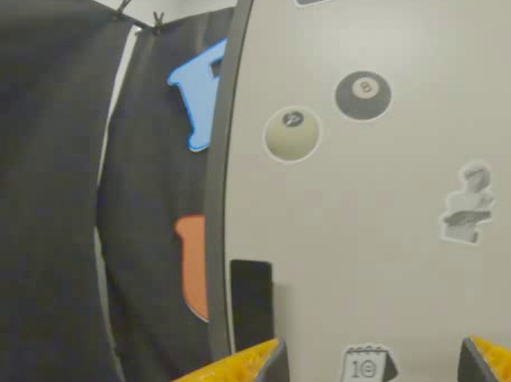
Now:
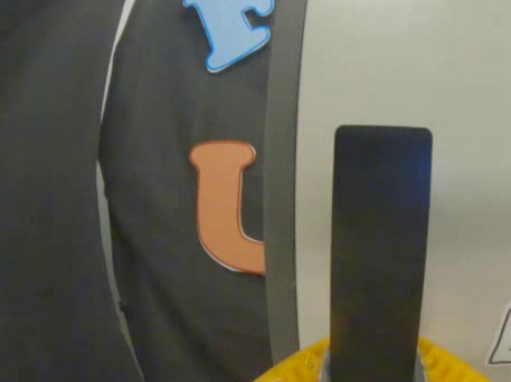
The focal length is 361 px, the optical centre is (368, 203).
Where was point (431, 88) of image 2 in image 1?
[294, 228]
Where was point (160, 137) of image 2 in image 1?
[149, 208]
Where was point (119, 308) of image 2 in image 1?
[114, 354]
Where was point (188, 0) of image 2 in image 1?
[172, 78]
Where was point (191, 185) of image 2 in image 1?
[177, 253]
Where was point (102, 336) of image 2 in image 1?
[99, 377]
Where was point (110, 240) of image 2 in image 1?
[106, 294]
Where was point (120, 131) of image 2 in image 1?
[114, 198]
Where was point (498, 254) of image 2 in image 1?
[339, 328]
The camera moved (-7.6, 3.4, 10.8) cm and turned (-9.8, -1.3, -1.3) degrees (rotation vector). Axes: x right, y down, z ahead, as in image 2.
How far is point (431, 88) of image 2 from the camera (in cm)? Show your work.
Match in image 1: (294, 228)
Lens distortion: too large to triangulate
Depth ≈ 15.1 cm
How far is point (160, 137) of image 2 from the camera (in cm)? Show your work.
Match in image 1: (149, 208)
Lens distortion: too large to triangulate
Depth ≈ 74.7 cm
